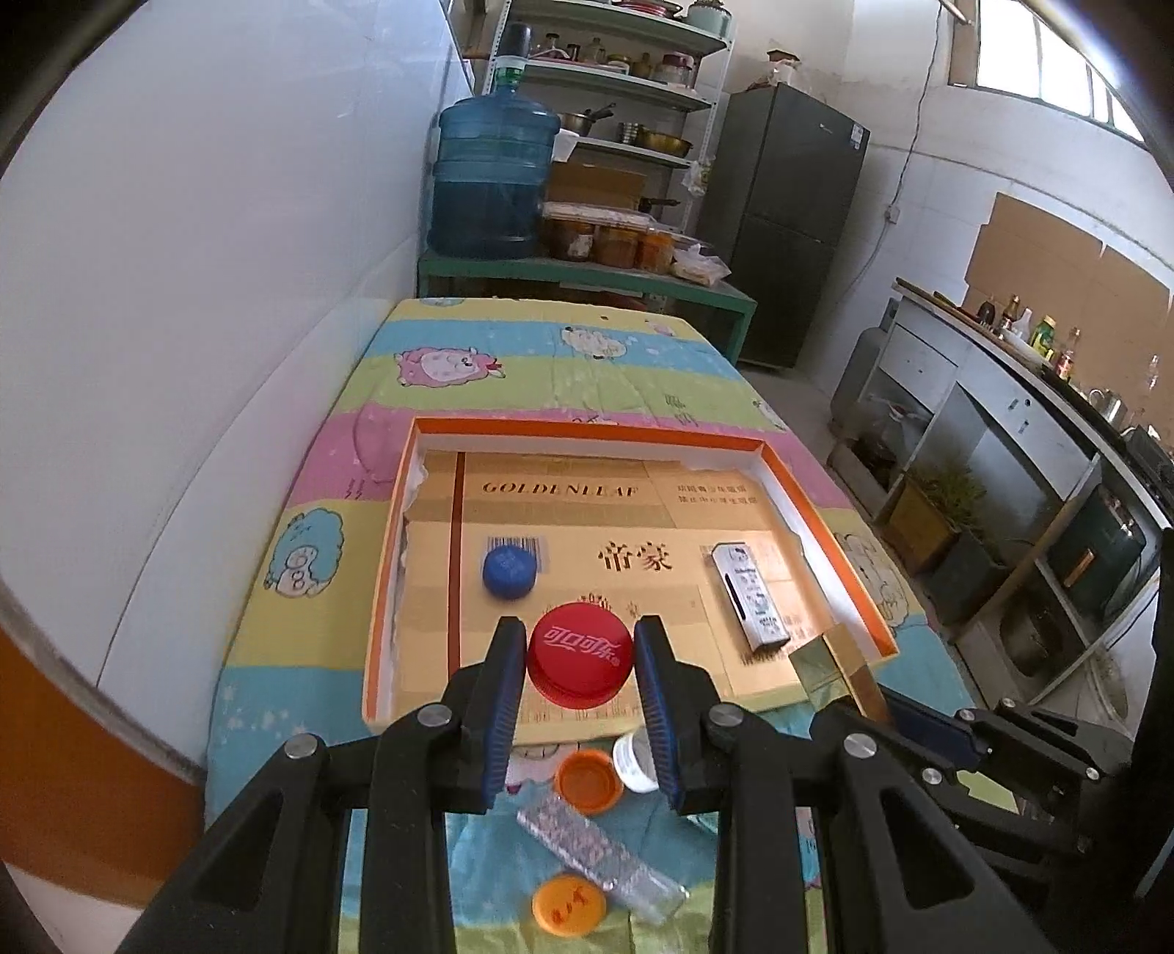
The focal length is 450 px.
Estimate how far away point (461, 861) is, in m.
0.144
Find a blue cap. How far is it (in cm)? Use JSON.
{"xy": [508, 571], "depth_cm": 24.5}
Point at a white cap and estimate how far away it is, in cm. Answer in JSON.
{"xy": [635, 760], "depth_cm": 17.4}
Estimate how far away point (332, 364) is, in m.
0.384
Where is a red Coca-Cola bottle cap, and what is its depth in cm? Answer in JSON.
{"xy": [580, 655], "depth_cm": 11.9}
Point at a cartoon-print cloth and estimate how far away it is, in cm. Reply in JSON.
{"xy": [514, 368], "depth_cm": 47.8}
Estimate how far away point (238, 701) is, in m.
0.168
